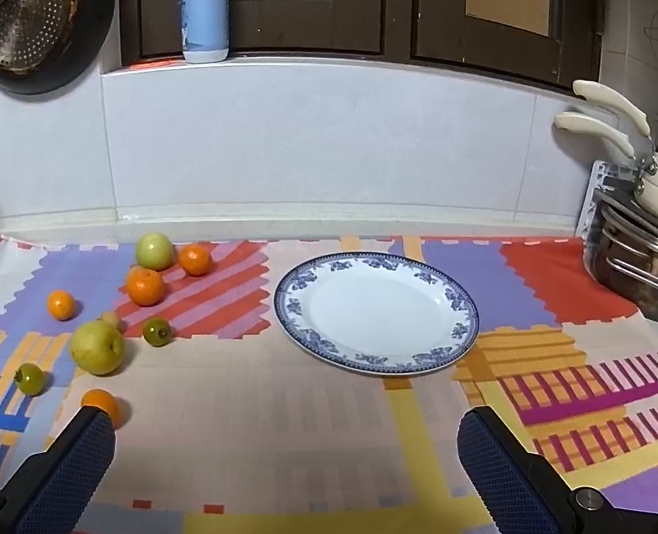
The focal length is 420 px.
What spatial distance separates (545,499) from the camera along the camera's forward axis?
65 mm

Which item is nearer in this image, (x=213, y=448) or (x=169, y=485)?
(x=169, y=485)

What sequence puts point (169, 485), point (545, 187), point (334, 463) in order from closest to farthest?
point (169, 485)
point (334, 463)
point (545, 187)

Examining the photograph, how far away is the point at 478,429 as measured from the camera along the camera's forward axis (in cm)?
9.6

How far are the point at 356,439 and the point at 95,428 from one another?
239 mm

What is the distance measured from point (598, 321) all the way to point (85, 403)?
563 millimetres

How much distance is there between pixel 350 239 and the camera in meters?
0.56

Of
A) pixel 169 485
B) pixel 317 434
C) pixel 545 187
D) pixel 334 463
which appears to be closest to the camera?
pixel 169 485

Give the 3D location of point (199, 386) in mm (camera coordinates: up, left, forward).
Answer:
(-101, 108, 328)

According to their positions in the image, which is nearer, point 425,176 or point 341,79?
point 341,79

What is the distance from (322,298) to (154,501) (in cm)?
27.6

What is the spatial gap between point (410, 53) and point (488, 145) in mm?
169

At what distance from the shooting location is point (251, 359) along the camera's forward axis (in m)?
0.36

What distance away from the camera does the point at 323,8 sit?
1.591 ft

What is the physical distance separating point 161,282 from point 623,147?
2.063ft

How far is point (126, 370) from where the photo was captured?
0.33 meters

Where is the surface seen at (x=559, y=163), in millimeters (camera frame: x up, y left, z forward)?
(161, -359, 563)

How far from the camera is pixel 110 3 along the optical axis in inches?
14.67

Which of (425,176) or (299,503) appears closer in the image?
(299,503)

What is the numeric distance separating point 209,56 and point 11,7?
268 millimetres

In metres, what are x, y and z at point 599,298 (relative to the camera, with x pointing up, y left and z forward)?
(-0.039, -0.378, 0.492)

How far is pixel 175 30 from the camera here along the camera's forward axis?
47.0cm

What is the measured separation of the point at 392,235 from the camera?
0.57m
